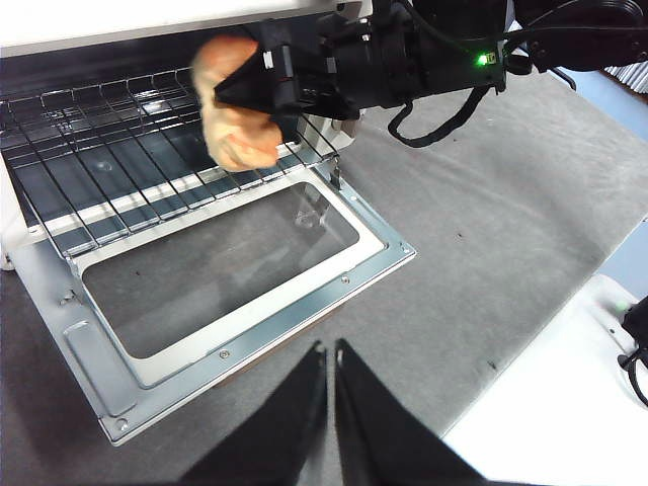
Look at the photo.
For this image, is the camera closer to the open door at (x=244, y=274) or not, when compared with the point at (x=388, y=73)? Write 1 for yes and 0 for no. 0
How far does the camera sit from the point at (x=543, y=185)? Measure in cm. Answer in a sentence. Looking through the camera, the point at (x=543, y=185) is about 64.7 centimetres away.
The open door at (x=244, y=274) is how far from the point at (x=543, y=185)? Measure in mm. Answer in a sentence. A string stretched from the point at (x=543, y=185) to the open door at (x=244, y=274) would measure 453 millimetres.
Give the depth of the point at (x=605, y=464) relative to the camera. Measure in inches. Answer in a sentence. The distance between the lens and the point at (x=605, y=464) is 15.9 inches.
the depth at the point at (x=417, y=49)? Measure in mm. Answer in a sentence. The camera is separated from the point at (x=417, y=49) by 304 millimetres.
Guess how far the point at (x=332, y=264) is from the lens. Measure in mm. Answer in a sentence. Seen from the camera, the point at (x=332, y=264) lies at a depth of 402 millimetres.
